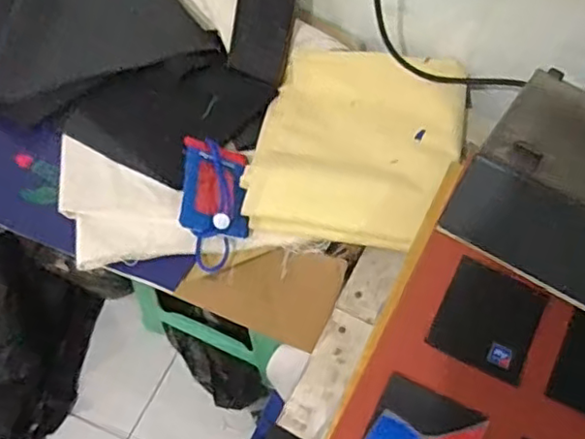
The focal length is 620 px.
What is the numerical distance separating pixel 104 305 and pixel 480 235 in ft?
3.995

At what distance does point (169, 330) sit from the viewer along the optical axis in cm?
126.8

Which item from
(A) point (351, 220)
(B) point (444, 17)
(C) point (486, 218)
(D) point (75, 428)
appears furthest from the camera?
(D) point (75, 428)

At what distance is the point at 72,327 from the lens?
1.326 metres

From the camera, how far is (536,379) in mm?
520

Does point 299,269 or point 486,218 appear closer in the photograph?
point 486,218

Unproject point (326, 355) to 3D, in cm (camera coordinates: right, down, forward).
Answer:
(4.0, 15.2, 68.1)

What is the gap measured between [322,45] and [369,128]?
0.158 metres

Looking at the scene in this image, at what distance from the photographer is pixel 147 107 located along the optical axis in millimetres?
845

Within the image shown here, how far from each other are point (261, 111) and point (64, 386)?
0.780m

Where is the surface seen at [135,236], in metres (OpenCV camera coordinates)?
(-0.176, 0.023, 0.733)

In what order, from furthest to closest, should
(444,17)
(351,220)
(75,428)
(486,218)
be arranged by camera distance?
(75,428)
(444,17)
(351,220)
(486,218)

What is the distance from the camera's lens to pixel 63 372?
4.241ft

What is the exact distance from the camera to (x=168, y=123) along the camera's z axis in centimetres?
83.3

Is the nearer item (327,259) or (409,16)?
(327,259)

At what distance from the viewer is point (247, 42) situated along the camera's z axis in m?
0.849

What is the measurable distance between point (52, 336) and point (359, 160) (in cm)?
85.1

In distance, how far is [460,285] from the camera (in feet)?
1.854

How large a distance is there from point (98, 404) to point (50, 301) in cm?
23.0

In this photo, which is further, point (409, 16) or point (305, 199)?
point (409, 16)

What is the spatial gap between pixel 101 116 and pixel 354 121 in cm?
32.3

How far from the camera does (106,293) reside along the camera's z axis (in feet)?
4.458

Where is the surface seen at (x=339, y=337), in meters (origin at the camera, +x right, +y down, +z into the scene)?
(0.055, 0.135, 0.691)
